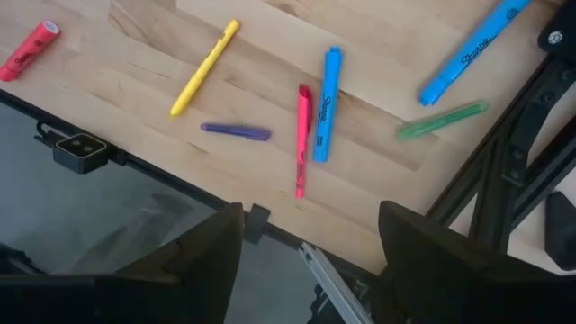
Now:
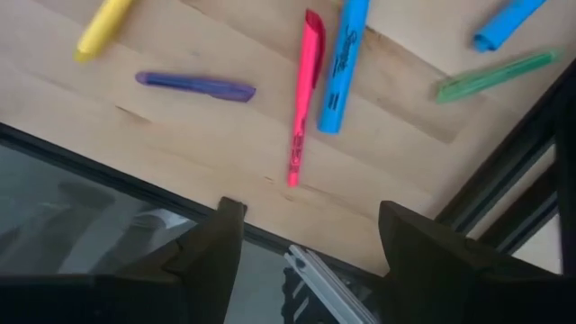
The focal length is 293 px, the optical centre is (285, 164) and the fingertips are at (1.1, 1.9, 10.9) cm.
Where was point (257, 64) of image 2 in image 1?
[272, 117]
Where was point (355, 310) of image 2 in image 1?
[352, 305]
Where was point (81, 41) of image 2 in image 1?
[172, 108]
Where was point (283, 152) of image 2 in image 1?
[292, 174]
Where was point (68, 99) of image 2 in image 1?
[164, 139]
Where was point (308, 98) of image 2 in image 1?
[305, 138]
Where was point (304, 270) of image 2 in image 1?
[311, 262]
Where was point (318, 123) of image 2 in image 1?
[312, 155]
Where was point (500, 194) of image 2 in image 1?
[456, 213]
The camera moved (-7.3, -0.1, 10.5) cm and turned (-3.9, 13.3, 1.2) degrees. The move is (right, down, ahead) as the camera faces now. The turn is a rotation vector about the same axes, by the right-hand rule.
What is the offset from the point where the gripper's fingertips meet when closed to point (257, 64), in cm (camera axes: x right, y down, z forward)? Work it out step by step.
Same point in image 1: (272, 117)
Lens distortion: small
Corrected for the turn = (272, 117) rotated by (3.9, -13.3, -1.2) degrees = (200, 95)
Parallax in x = 200 - 257 = -57 px
Pixels from centre = 200 - 285 = -85 px
Depth = (focal length * move right - pixels from centre * move ahead) / parallax = (293 * (-7.3) - (-85) * 10.5) / (-57) = (-2138.9 - (-892.5)) / (-57) = -1246.4 / (-57) = 21.9 cm
Right of the camera = (x - centre x) * depth / focal length = (257 - 285) * 21.9 / 293 = -2.1 cm
Down from the camera = (y - centre y) * depth / focal length = (64 - 164) * 21.9 / 293 = -7.5 cm
From the fingertips = (right, down, depth) - fingertips = (-2.1, -7.5, 21.9) - (1.1, 1.9, 10.9) = (-3.2, -9.4, 11.0) cm
Would closing now pinch that exact spot? no
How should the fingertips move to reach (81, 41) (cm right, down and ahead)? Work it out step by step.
Same point in image 1: (172, 108)
Lens distortion: small
Corrected for the turn = (172, 108) rotated by (3.9, -13.3, -1.2) degrees = (80, 82)
Parallax in y = 82 - 41 = 41 px
Pixels from centre = 82 - 164 = -82 px
Depth = (focal length * move down - pixels from centre * move ahead) / parallax = (293 * (-0.1) - (-82) * 10.5) / 41 = (-29.3 - (-861)) / 41 = 831.7 / 41 = 20.3 cm
Right of the camera ≈ -14.3 cm
Down from the camera ≈ -8.6 cm
From the fingertips = (right, down, depth) - fingertips = (-14.3, -8.6, 20.3) - (1.1, 1.9, 10.9) = (-15.4, -10.5, 9.4) cm
Would closing now pinch that exact spot? no
